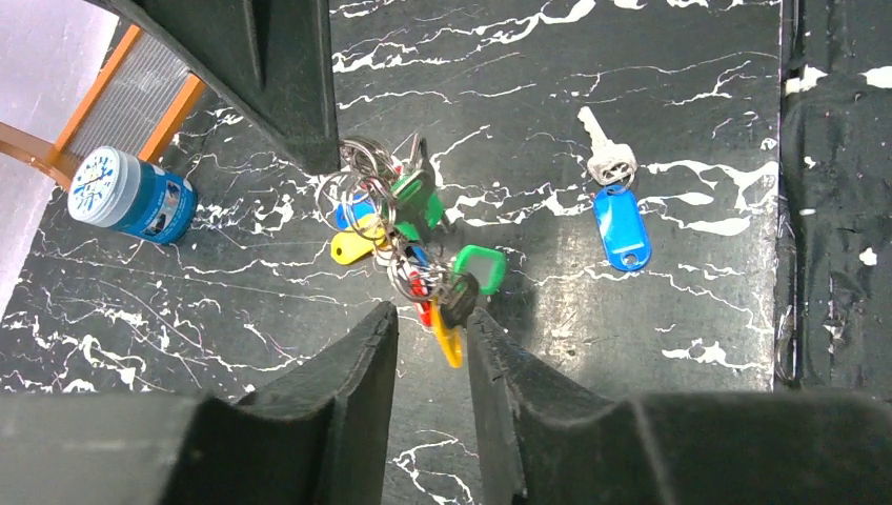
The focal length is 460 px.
Prompt: Would a robot be mistaken if it reported that the blue tag near (617, 216) appears left of the key near (460, 294) in the camera image?
Response: yes

Prompt: After img = np.fliplr(img), which side of the key near (460, 294) is the blue tag near (617, 216) on, right or left?
Response: left

Prompt: Were the photo printed and hung upside down on a wall, which of the key near (460, 294) or the blue tag near (617, 216) would be seen nearer the ceiling?
Response: the key

